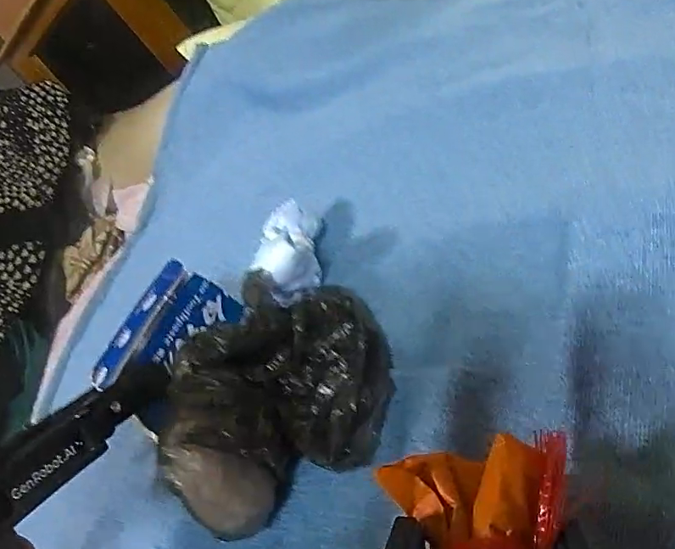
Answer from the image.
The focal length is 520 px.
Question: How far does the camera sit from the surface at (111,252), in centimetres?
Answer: The depth is 68.3 centimetres.

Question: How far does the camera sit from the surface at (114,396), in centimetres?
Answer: The depth is 22.0 centimetres.

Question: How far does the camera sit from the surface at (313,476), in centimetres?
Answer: The depth is 18.7 centimetres.

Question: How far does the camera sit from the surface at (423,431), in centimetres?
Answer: The depth is 16.7 centimetres.

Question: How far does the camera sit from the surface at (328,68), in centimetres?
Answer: The depth is 49.1 centimetres.

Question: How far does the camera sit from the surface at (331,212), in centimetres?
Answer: The depth is 30.8 centimetres.

